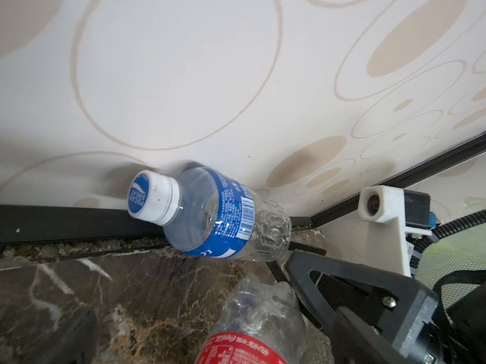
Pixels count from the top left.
<question>what in-plane offset gets the end effector aligned with the red-labelled bottle at <246, 363> in the wrist cam view
I need it in millimeters. Use a full sentence.</question>
<answer>To center the red-labelled bottle at <246, 363> on the tool axis, the gripper moves 18mm right and 43mm down.</answer>
<question>How far are the pincers' tips from the blue-labelled bottle at <214, 213>? I need it in millimeters. Tell me briefly.</question>
<answer>Distance from the fingertips to the blue-labelled bottle at <214, 213>: 74mm.</answer>
<question>how much further forward from the fingertips to the red-labelled bottle at <246, 363>
I need it in millimeters. Use a full sentence.</question>
<answer>The forward offset of the red-labelled bottle at <246, 363> from the gripper's fingertips along the approach axis is 9mm.</answer>
